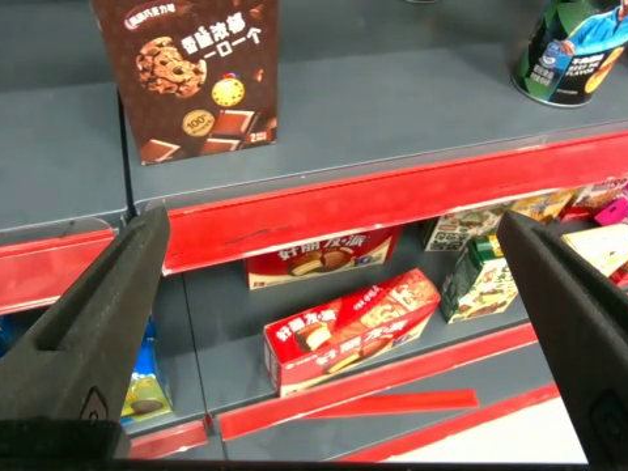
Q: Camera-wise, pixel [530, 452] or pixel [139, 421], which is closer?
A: pixel [139, 421]
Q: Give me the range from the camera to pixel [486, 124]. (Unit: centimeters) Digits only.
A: 34.0
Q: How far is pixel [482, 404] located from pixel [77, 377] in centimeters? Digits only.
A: 111.1
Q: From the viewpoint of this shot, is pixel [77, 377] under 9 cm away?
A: yes
